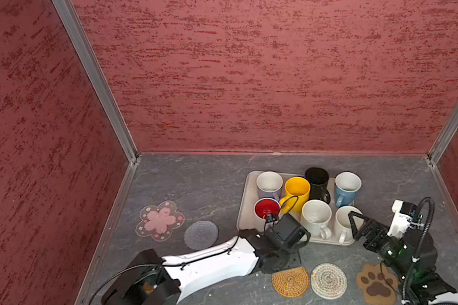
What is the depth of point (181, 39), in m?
0.914
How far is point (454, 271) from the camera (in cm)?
94.1
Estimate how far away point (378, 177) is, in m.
1.170
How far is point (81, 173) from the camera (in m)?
0.950
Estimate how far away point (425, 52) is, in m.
0.940
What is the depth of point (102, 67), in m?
0.998
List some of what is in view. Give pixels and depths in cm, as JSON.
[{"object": "brown paw coaster", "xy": [377, 285], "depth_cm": 90.5}, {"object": "white mug purple band", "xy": [269, 184], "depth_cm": 109.6}, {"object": "black mug", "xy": [317, 177], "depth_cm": 103.8}, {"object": "pink flower coaster", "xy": [158, 222], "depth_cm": 104.9}]
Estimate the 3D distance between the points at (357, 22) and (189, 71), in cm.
51.6
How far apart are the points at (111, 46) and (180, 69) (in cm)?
20.6
